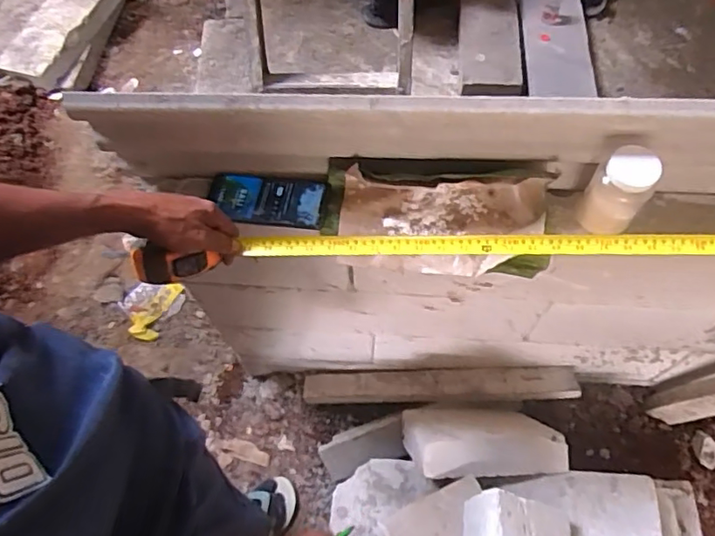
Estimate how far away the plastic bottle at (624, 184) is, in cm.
65.9
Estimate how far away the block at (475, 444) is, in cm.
108.8
